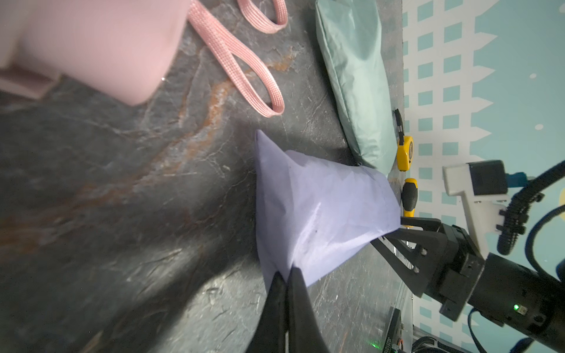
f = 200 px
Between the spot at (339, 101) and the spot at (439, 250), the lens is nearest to the spot at (339, 101).
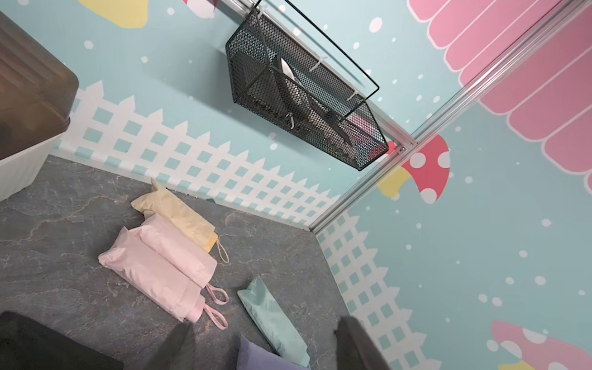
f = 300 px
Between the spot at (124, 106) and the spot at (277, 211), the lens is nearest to the spot at (124, 106).
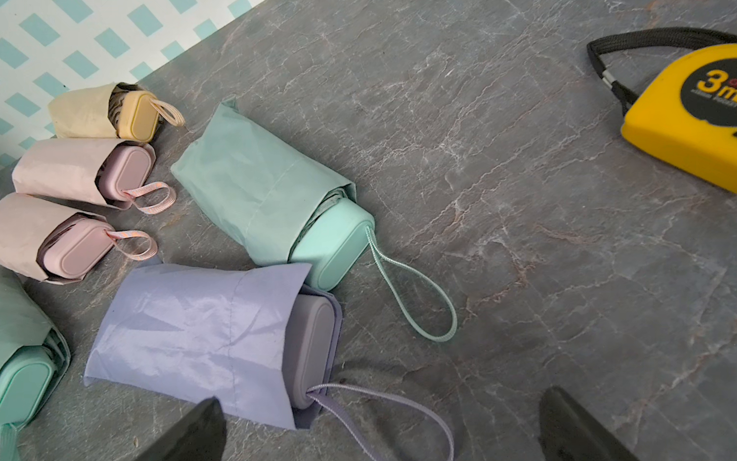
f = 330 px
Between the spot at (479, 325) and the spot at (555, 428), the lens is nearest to the spot at (555, 428).
